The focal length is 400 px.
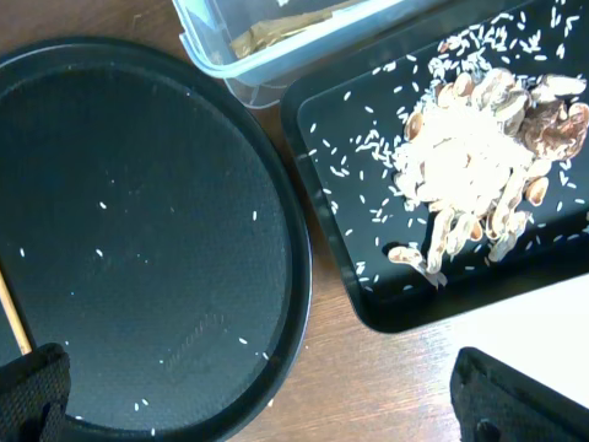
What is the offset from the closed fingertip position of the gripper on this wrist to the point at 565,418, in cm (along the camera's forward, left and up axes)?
(-2.9, -5.1, 0.4)

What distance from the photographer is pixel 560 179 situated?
29.8 cm

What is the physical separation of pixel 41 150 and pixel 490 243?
367mm

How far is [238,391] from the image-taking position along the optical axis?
1.111ft

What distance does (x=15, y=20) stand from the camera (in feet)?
1.011

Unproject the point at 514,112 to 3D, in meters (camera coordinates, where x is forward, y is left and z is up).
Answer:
(0.283, -0.148, 0.074)

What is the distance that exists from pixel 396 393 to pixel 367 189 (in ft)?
0.554

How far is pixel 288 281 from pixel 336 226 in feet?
0.191

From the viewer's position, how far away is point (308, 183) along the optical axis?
30.1 cm

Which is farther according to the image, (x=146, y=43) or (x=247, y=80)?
(x=146, y=43)

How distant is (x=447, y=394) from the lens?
330mm

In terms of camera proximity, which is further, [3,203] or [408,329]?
[3,203]

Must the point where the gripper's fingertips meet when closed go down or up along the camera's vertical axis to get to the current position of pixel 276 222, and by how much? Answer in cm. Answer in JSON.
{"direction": "up", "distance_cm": 3.3}

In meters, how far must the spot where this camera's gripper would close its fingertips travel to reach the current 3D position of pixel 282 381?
0.247

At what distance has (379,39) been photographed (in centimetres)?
27.5

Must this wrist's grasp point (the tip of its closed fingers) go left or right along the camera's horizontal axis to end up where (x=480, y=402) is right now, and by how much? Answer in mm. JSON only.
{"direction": "right", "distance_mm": 48}

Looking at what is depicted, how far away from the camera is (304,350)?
333mm

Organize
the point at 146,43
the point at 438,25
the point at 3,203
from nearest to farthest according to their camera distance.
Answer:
the point at 438,25 → the point at 146,43 → the point at 3,203

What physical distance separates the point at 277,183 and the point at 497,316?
0.196m

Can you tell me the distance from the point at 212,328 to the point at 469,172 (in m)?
0.233

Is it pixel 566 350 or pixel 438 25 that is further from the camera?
pixel 566 350

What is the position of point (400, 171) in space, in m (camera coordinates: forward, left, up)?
(0.302, -0.078, 0.037)

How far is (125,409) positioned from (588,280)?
392 mm

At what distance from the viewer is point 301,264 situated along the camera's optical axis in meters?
0.312

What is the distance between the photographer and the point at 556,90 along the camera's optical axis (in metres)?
0.285

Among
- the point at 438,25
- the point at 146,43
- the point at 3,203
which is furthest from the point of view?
the point at 3,203

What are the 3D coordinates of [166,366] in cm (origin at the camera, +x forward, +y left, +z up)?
(34.1, 11.3, -12.8)
